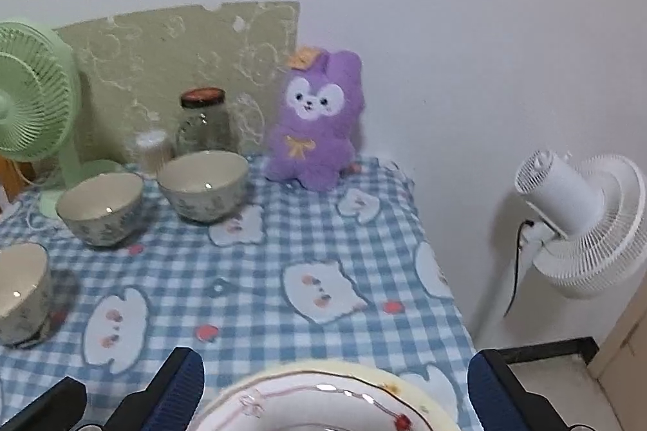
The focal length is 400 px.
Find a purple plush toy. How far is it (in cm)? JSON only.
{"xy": [322, 101], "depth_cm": 55.8}
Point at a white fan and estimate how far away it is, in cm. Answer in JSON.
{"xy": [593, 234], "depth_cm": 58.2}
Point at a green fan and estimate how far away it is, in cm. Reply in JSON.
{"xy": [17, 74], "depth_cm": 34.1}
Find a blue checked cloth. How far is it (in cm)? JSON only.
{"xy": [307, 275], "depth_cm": 45.4}
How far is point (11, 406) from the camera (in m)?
0.267
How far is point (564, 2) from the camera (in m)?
0.545
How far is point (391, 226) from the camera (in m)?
0.530
